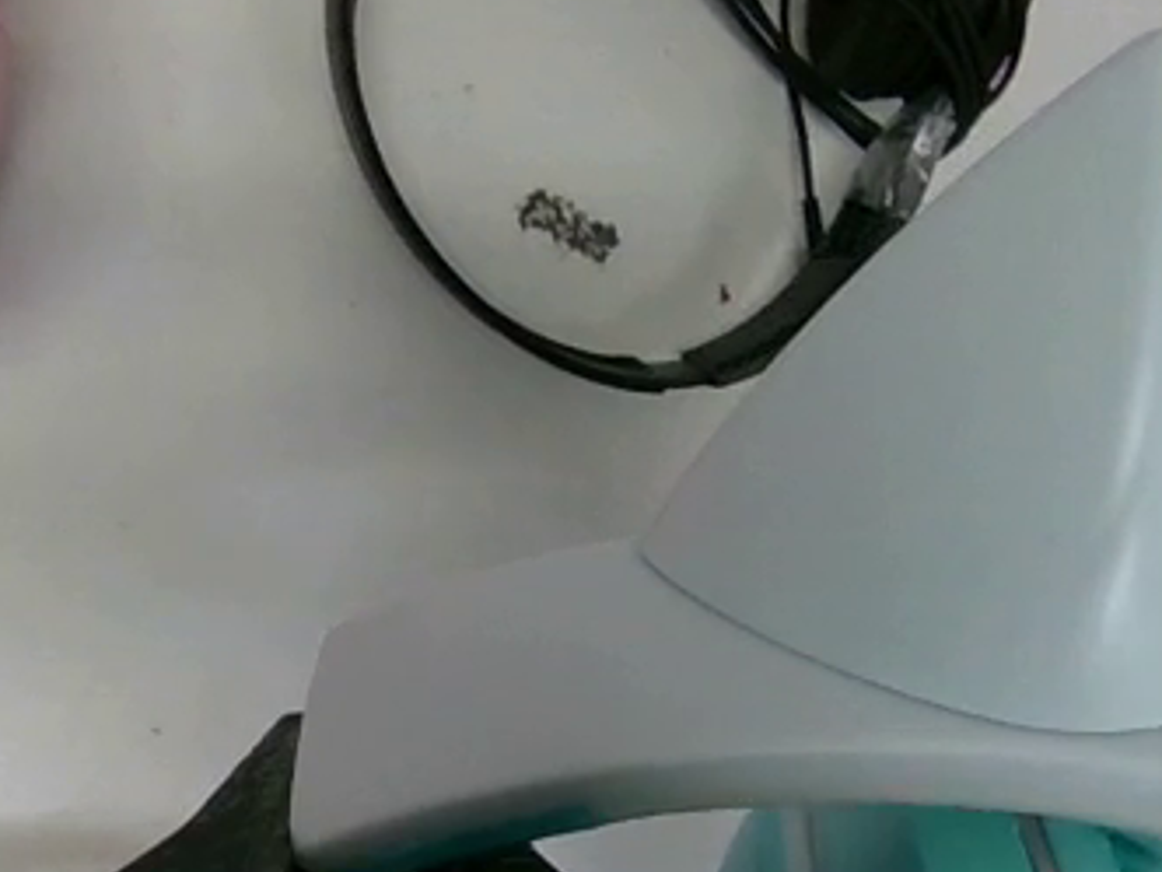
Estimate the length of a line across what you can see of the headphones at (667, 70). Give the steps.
True size ≈ 15.8 cm
Opposite edges: (330, 70), (1009, 70)
Size in the image = 1009 − 330 = 679 px
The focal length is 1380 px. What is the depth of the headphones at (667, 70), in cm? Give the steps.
Distance = focal length × true size / size in the image = 1380 × 15.8 / 679 = 32.1 cm
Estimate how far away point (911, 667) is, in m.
0.102
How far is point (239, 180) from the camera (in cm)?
32.3
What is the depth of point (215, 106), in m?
0.318
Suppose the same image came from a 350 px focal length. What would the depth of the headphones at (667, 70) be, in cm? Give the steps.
Distance = focal length × true size / size in the image = 350 × 15.8 / 679 = 8.1 cm
